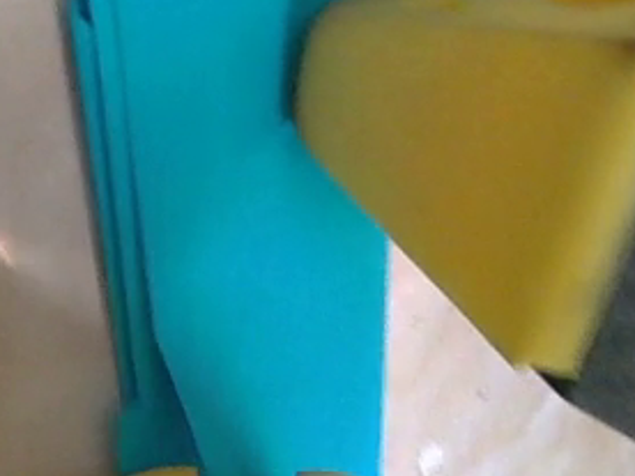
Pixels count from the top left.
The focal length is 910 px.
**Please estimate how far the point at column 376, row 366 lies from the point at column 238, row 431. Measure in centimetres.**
2.7

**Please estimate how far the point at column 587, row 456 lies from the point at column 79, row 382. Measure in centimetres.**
14.9

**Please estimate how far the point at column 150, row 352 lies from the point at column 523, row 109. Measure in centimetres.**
4.4

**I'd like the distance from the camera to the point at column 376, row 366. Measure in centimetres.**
12.4

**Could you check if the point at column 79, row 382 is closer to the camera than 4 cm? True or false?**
false

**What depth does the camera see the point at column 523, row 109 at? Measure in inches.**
3.0

